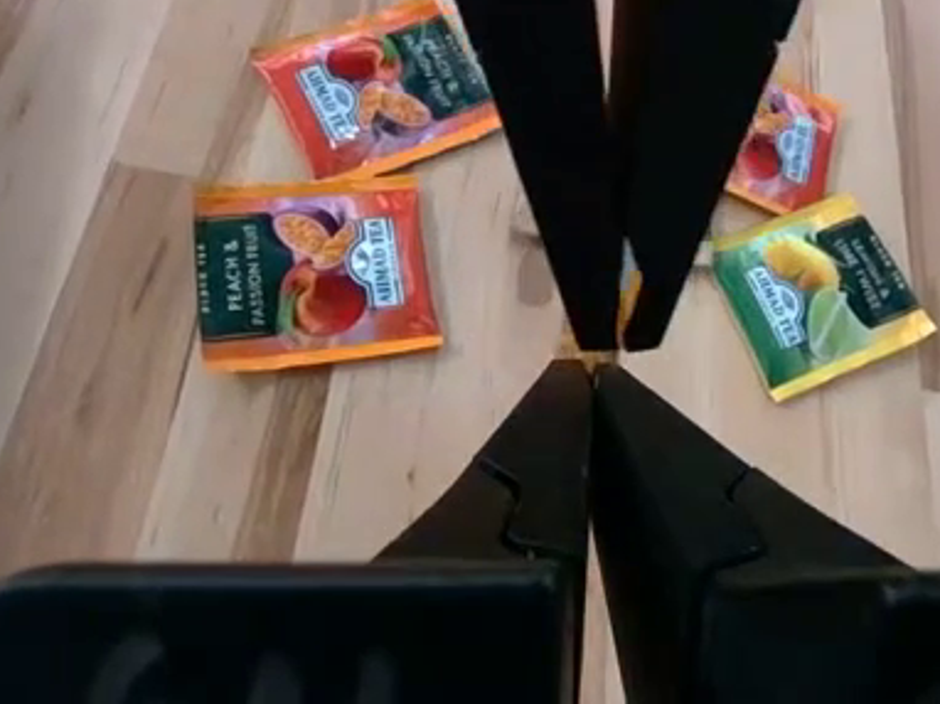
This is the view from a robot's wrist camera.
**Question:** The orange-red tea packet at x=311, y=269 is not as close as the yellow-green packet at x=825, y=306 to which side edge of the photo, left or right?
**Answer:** right

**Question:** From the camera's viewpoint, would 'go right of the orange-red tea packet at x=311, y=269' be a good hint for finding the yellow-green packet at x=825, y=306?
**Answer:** yes

